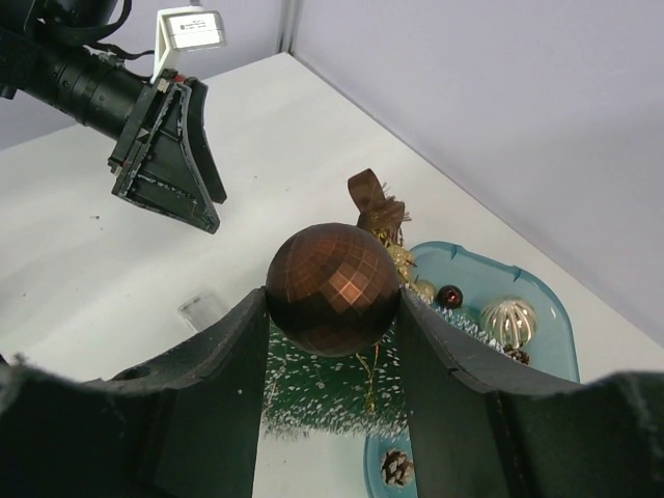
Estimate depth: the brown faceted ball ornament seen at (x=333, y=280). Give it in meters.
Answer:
Approximately 0.128 meters.
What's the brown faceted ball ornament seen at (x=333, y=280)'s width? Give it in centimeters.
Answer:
Approximately 4.6 centimeters.
